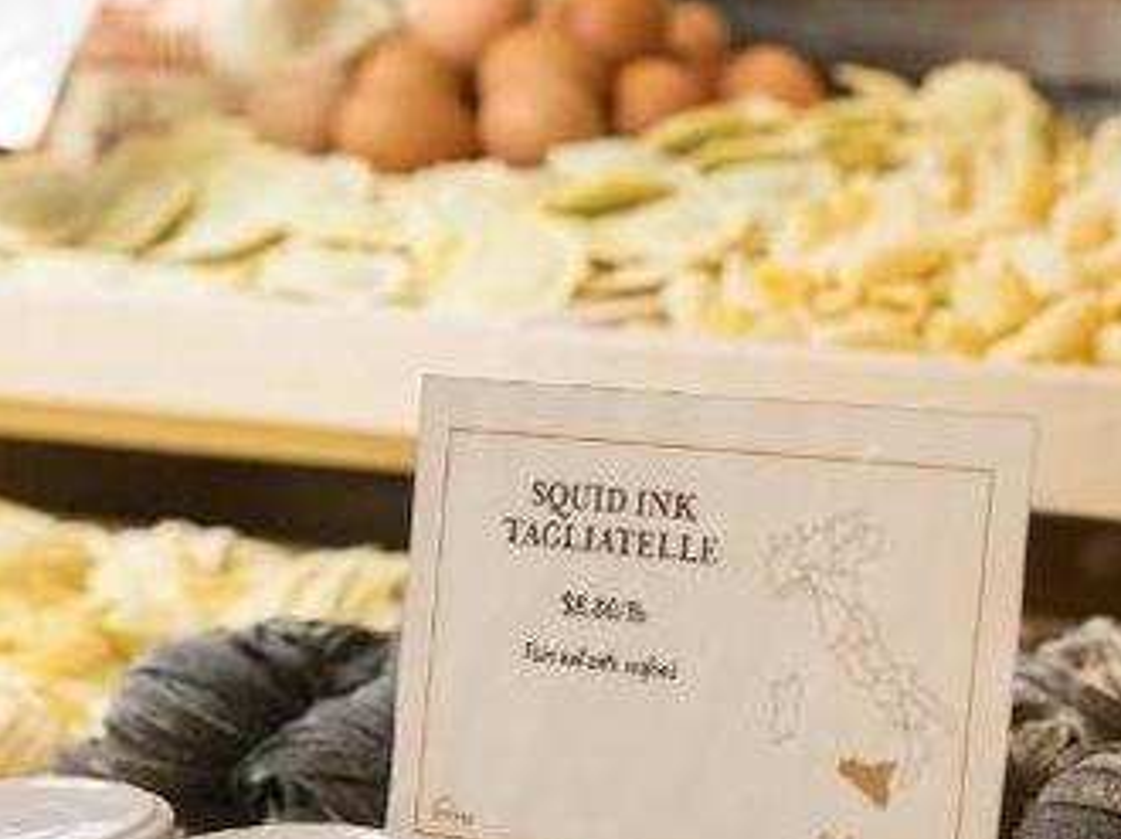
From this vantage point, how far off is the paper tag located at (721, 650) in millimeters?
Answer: roughly 898 mm
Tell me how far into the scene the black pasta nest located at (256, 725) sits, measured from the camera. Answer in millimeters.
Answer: roughly 1118 mm
